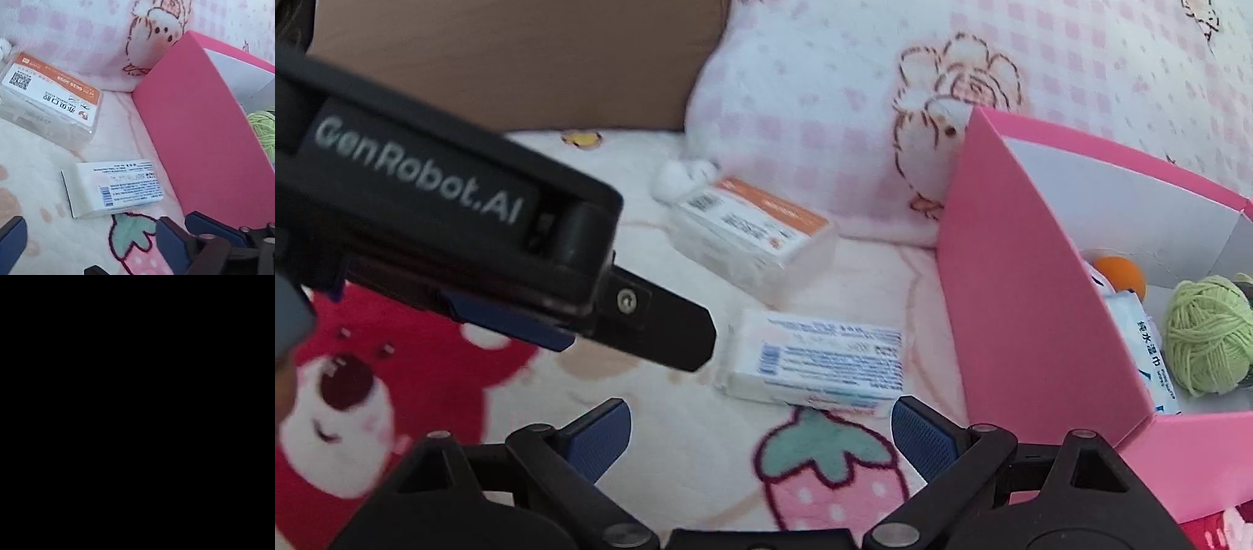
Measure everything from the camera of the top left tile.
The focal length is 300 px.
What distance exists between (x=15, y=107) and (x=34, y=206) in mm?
78

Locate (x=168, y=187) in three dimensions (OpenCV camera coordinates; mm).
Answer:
(33, 50, 302)

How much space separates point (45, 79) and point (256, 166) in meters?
0.187

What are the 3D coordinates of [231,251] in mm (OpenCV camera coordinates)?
(34, 38, 94)

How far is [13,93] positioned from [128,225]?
0.142m

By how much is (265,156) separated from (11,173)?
0.650ft

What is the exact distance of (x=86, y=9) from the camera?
0.247 meters

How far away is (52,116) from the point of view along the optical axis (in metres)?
0.223

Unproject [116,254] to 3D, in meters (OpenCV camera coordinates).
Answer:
(-0.015, 0.091, 0.221)

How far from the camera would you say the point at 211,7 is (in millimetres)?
373

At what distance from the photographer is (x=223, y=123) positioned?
257 millimetres

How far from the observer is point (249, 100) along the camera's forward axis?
52.0 cm

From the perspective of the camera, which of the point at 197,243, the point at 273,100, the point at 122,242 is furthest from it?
the point at 273,100

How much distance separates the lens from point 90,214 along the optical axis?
21.8 centimetres

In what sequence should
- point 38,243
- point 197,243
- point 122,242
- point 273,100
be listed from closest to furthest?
1. point 197,243
2. point 38,243
3. point 122,242
4. point 273,100

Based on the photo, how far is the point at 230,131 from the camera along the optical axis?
0.252m

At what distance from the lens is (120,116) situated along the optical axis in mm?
313

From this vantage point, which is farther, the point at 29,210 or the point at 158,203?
the point at 158,203

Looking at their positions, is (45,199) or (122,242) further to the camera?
(122,242)

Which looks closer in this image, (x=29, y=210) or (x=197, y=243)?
(x=197, y=243)

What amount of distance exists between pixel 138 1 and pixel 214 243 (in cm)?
25.7

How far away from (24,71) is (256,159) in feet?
0.665

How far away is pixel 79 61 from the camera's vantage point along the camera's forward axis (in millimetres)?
275
